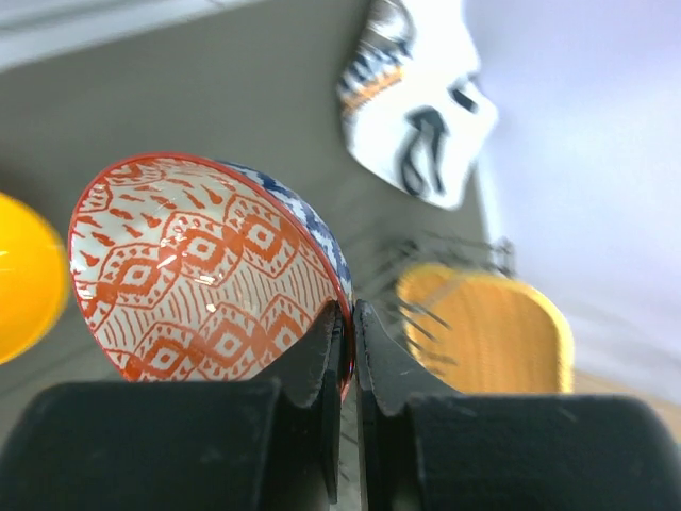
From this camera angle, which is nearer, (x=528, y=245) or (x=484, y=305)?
(x=484, y=305)

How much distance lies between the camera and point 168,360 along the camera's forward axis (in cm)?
18.1

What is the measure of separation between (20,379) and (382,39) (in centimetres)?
45.5

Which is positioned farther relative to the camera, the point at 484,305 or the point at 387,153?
the point at 387,153

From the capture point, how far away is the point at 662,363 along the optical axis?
0.645m

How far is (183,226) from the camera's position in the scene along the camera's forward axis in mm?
172

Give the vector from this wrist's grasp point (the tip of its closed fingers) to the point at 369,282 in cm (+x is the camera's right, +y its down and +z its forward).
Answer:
(3.1, 1.6, 40.5)

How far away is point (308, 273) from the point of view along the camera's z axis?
0.165m

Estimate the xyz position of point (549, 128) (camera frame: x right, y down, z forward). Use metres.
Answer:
(0.284, -0.178, 0.575)

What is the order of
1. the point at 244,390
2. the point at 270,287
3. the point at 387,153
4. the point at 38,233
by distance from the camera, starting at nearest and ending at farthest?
1. the point at 244,390
2. the point at 270,287
3. the point at 38,233
4. the point at 387,153

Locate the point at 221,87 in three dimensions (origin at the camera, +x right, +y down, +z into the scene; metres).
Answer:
(-0.116, -0.158, 0.388)

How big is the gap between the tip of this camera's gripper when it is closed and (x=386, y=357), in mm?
58

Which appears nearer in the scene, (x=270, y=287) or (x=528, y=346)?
(x=270, y=287)

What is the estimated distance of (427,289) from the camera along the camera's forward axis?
19.15 inches

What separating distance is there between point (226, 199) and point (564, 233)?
62.2 centimetres

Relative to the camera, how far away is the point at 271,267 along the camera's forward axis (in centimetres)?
17.3

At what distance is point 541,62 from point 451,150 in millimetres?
156

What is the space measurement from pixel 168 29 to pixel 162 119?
7.6 centimetres

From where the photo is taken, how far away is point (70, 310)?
1.127ft

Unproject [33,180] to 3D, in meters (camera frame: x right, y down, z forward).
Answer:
(-0.238, -0.057, 0.312)

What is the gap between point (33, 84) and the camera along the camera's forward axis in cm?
30.2

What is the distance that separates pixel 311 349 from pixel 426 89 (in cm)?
45.1

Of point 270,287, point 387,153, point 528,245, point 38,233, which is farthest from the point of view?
point 528,245

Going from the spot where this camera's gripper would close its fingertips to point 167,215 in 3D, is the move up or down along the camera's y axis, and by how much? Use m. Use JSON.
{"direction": "up", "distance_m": 0.036}

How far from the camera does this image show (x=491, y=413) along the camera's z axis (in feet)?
0.107

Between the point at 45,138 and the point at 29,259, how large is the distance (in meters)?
0.095

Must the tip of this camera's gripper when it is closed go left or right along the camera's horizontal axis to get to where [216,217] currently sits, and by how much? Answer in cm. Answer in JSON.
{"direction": "left", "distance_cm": 5.3}
